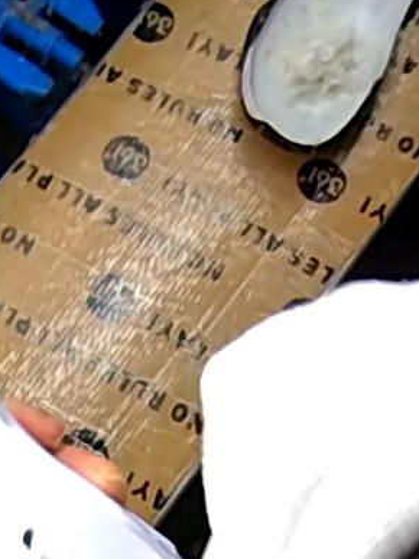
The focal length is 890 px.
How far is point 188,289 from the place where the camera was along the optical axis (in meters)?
0.610

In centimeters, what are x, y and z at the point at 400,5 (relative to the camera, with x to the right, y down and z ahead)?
(13.5, -19.5, 64.2)

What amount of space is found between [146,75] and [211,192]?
0.100m

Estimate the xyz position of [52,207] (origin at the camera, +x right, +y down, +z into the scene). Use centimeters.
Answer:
(-11.0, -5.1, 61.8)

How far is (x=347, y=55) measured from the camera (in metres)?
0.628

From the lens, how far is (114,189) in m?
0.627

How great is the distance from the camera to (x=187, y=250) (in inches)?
24.49

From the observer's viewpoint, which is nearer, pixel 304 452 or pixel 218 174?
pixel 304 452

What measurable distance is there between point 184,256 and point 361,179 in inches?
5.36

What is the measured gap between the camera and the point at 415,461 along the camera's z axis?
0.687ft

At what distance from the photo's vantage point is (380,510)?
21.0 cm

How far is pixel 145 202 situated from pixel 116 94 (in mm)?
82

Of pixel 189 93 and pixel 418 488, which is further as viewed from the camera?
pixel 189 93

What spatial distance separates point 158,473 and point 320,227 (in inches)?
7.89

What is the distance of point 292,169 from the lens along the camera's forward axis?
0.635m

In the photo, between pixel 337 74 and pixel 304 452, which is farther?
pixel 337 74

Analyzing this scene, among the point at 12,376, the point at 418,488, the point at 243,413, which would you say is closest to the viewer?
the point at 418,488

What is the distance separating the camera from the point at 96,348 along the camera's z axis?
60.1 centimetres

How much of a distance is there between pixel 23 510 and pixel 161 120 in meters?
0.417

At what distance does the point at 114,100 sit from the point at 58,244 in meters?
0.113

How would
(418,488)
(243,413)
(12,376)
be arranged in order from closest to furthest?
1. (418,488)
2. (243,413)
3. (12,376)

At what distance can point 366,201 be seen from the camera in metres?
0.631

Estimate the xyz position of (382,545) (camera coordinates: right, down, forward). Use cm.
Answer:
(4.0, 6.2, 21.1)
